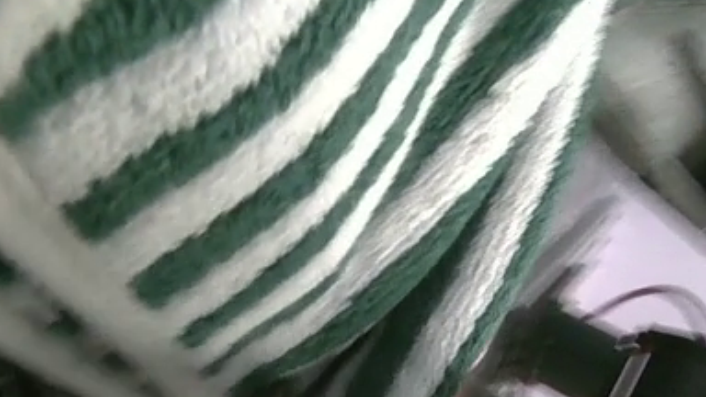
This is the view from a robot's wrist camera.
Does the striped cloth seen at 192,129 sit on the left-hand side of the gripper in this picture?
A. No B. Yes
B
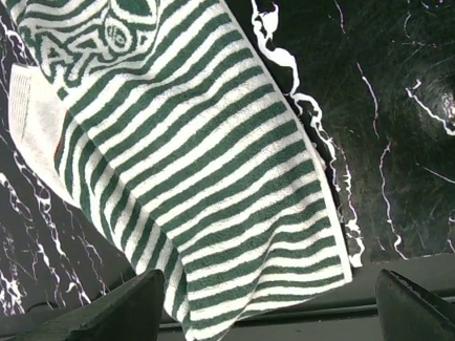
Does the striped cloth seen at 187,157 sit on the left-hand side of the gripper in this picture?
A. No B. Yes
B
